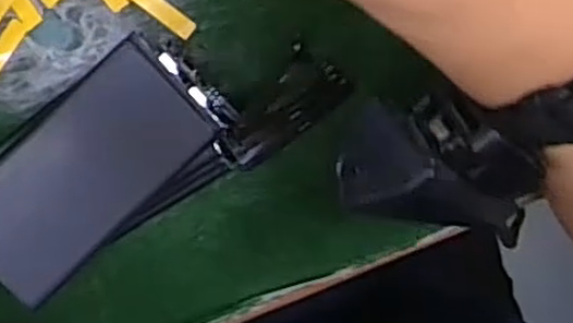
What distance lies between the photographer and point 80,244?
24.5cm

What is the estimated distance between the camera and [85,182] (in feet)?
0.809

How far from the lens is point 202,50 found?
0.289m

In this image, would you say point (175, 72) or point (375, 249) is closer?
point (175, 72)

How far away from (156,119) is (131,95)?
11 mm

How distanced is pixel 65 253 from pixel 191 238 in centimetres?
5.7

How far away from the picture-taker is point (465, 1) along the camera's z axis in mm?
186

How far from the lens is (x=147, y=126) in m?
0.249

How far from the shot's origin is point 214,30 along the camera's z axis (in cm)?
28.9

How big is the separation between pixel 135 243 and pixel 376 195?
0.334ft

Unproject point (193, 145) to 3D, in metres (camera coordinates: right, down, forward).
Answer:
(-0.030, -0.005, 0.250)

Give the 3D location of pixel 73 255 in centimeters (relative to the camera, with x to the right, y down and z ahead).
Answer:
(-6.8, 3.0, 24.5)

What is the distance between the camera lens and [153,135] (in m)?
0.249

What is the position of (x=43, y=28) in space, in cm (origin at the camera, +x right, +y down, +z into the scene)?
(-8.9, -4.8, 27.4)

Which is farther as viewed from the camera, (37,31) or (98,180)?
(37,31)

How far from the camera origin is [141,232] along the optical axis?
0.288 meters

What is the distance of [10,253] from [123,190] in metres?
0.040

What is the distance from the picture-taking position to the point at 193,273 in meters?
0.291

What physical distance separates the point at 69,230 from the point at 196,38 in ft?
0.290

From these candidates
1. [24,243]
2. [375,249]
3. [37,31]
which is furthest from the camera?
[375,249]

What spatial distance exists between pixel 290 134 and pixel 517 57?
4.44 inches

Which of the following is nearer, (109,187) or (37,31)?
(109,187)

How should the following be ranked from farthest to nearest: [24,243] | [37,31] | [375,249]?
[375,249] → [37,31] → [24,243]
